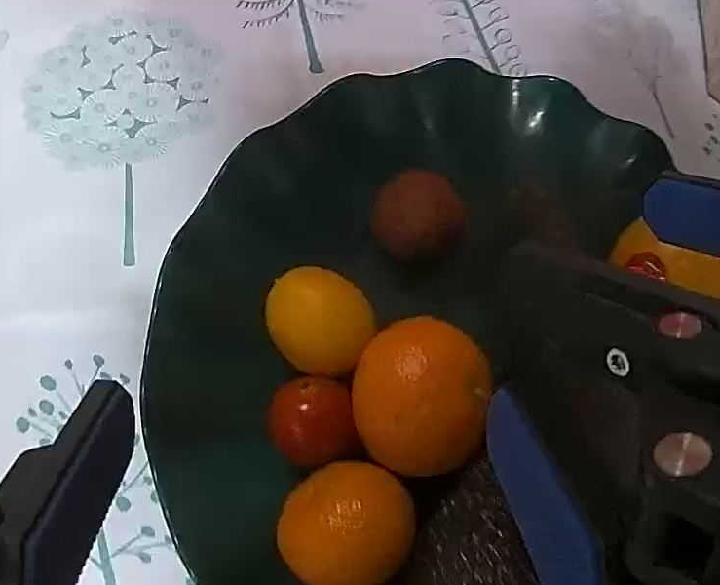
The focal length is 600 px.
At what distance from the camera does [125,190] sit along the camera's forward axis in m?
0.215

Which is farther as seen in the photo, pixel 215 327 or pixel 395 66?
pixel 395 66

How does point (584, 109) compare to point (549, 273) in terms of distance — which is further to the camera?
point (584, 109)

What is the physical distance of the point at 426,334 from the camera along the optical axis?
0.168 metres

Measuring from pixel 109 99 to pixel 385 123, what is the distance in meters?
0.116

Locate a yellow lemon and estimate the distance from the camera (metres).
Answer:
[319,319], 0.180 metres

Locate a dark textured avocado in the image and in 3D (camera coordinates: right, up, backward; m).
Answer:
[486,580], at (0.033, -0.073, -0.138)

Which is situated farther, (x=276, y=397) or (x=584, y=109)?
(x=584, y=109)

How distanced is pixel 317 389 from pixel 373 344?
0.072 feet

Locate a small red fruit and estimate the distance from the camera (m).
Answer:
(310, 421), 0.173 m

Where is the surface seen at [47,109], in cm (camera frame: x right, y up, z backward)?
(-13.2, 7.6, -22.0)

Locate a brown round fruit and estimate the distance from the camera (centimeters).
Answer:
(417, 215), 19.6 centimeters

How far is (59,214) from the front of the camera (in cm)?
20.7

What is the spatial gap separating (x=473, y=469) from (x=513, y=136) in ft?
0.447

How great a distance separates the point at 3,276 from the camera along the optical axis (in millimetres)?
195

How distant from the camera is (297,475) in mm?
187

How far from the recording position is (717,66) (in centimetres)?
28.0

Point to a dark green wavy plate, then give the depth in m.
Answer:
(404, 123), 0.223 m

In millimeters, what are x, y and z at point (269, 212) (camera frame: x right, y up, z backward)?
(-31, 27, -201)

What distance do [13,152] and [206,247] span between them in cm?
10.4

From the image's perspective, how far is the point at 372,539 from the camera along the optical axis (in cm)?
15.4

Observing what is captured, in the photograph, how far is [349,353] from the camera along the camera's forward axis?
0.183 metres
